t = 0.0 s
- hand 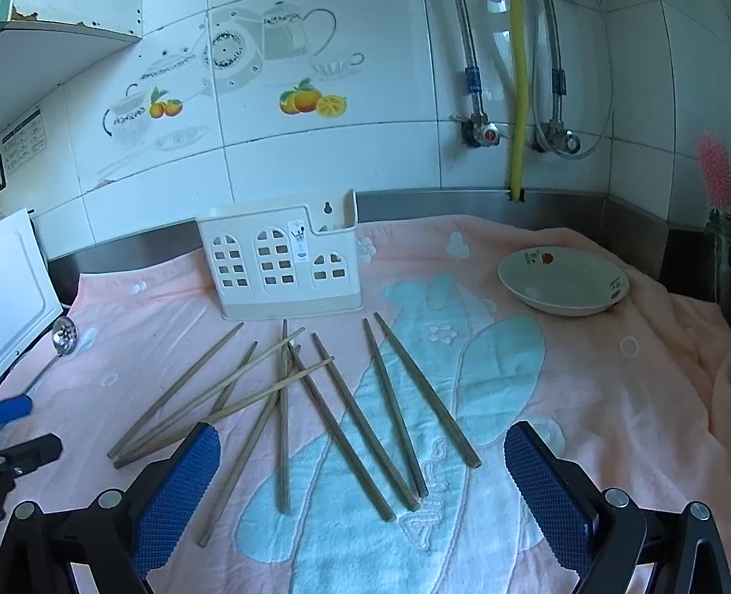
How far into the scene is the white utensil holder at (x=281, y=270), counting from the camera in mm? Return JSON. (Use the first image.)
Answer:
{"result_mm": 409}
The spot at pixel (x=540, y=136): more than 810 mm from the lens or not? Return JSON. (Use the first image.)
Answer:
{"result": false}
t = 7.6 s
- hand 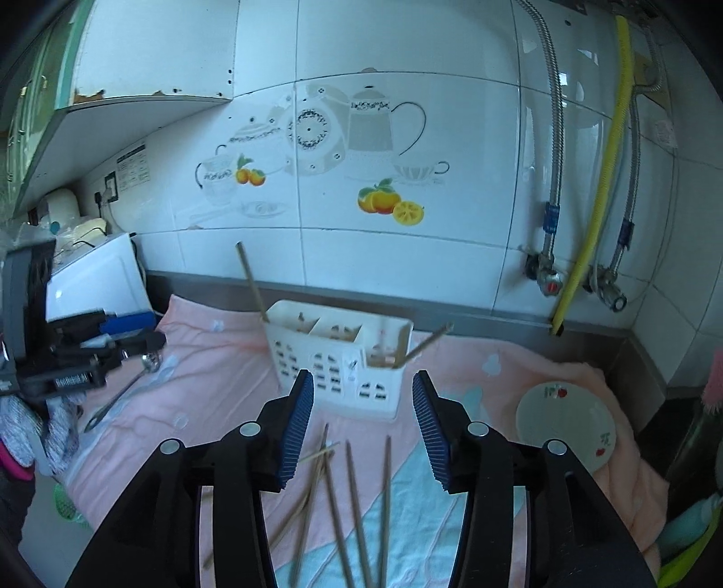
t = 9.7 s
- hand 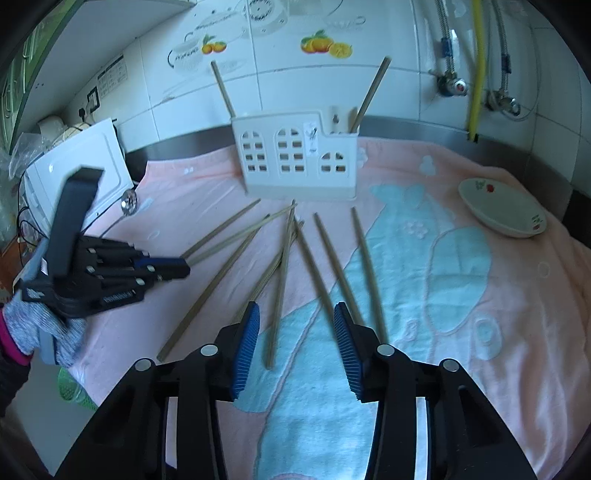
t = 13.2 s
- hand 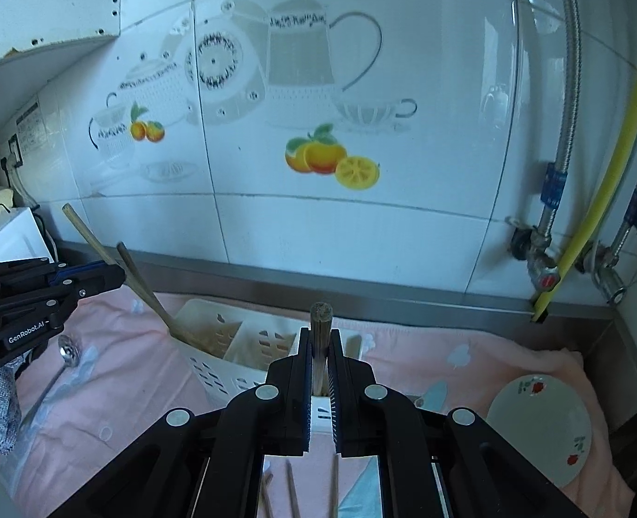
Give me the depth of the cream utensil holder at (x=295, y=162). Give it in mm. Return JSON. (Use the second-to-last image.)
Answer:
{"result_mm": 320}
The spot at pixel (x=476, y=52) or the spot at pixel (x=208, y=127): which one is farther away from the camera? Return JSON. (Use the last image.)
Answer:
{"result": "spot at pixel (x=208, y=127)"}
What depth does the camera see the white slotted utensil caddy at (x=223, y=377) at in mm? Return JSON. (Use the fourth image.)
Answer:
{"result_mm": 263}
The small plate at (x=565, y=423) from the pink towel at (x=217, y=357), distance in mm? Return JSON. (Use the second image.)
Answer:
{"result_mm": 628}
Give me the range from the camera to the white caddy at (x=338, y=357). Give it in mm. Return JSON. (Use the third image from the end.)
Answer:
{"result_mm": 332}
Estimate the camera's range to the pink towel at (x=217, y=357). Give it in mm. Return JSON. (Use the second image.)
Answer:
{"result_mm": 484}
